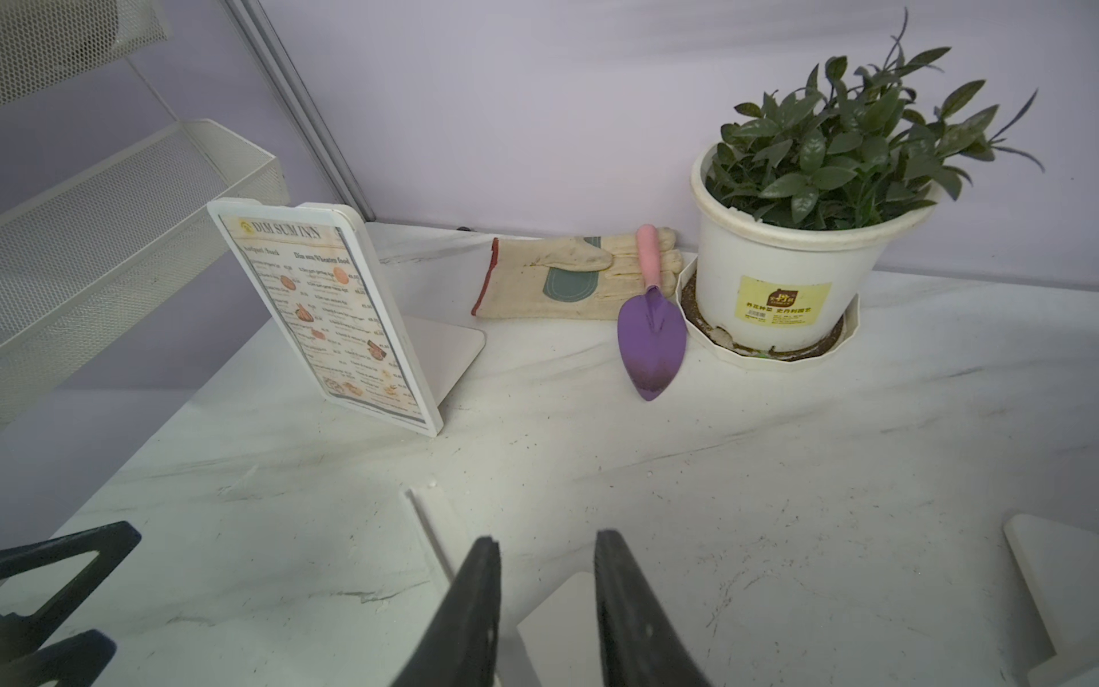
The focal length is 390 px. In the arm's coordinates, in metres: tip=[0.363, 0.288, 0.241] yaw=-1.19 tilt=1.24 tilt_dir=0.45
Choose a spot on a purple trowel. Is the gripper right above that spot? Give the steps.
Purple trowel: at (650, 318)
Where the gripper would land: (614, 667)
Offset right in the image ~ 0.069 m
Offset up in the image ~ 0.250 m
Image right, in the arm's axes = (cos(yaw), sin(yaw)) = (cos(-1.19), sin(-1.19)) = (0.372, -0.928)
Image up, in the arm's axes = (-sin(yaw), cos(yaw)) = (0.928, 0.372)
Move = offset right * image right + offset up * image up = 0.069 * (0.372, -0.928) + 0.250 * (0.928, 0.372) = (0.258, 0.029) m
Target = tip + move = (0.363, 0.288) + (0.258, 0.029) = (0.621, 0.317) m
Distance to move = sqrt(0.258**2 + 0.029**2) = 0.260 m
Lined up (within 0.02 m)? 0.260 >= 0.02, so no
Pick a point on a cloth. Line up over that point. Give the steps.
Cloth: at (574, 277)
Where the gripper would land: (614, 667)
Offset right in the image ~ -0.006 m
Offset up in the image ~ 0.351 m
Image right, in the arm's axes = (cos(yaw), sin(yaw)) = (cos(-1.19), sin(-1.19)) = (0.372, -0.928)
Image up, in the arm's axes = (-sin(yaw), cos(yaw)) = (0.928, 0.372)
Move = offset right * image right + offset up * image up = -0.006 * (0.372, -0.928) + 0.351 * (0.928, 0.372) = (0.323, 0.136) m
Target = tip + move = (0.363, 0.288) + (0.323, 0.136) = (0.686, 0.424) m
Distance to move = sqrt(0.323**2 + 0.136**2) = 0.350 m
Lined up before the move (within 0.02 m)? 0.350 >= 0.02, so no
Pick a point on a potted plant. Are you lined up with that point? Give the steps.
Potted plant: at (810, 184)
Where the gripper would land: (614, 667)
Offset right in the image ~ 0.162 m
Offset up in the image ~ 0.205 m
Image right, in the arm's axes = (cos(yaw), sin(yaw)) = (cos(-1.19), sin(-1.19)) = (0.372, -0.928)
Image up, in the arm's axes = (-sin(yaw), cos(yaw)) = (0.928, 0.372)
Move = offset right * image right + offset up * image up = 0.162 * (0.372, -0.928) + 0.205 * (0.928, 0.372) = (0.251, -0.074) m
Target = tip + move = (0.363, 0.288) + (0.251, -0.074) = (0.614, 0.214) m
Distance to move = sqrt(0.251**2 + (-0.074)**2) = 0.262 m
Lined up (within 0.02 m)? 0.262 >= 0.02, so no
